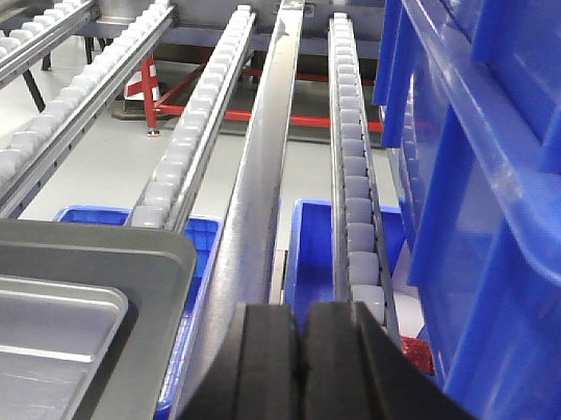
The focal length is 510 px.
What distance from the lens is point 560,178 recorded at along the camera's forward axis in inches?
6.31

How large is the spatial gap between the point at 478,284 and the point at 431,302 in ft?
0.37

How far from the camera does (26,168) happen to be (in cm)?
49.7

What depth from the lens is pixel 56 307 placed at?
329 mm

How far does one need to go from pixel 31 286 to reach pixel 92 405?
4.09 inches

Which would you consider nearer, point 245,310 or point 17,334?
point 245,310

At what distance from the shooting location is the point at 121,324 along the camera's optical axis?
1.028 feet

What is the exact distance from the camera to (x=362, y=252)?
1.366 ft

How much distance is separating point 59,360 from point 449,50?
0.27 metres

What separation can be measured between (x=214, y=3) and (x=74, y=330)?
73.3 centimetres

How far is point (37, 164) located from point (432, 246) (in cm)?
38.7

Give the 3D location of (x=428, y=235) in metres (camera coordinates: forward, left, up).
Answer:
(0.318, -0.092, -0.016)

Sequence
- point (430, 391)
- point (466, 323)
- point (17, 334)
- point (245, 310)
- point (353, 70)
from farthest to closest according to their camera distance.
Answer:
point (353, 70)
point (17, 334)
point (466, 323)
point (245, 310)
point (430, 391)

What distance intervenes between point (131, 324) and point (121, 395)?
4.6 centimetres

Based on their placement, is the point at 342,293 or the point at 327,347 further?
the point at 342,293

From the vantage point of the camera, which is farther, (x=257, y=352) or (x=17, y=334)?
(x=17, y=334)

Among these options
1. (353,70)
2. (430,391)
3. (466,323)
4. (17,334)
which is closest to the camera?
(430,391)

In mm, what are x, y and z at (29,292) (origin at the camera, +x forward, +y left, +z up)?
(335, 159, -53)

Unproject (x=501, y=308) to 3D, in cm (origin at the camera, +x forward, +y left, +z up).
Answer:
(21.0, -9.0, -4.0)

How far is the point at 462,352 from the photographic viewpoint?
0.23 m

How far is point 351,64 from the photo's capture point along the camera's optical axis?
766mm

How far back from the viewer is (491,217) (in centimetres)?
21.8

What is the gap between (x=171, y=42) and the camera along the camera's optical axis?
3.086 ft
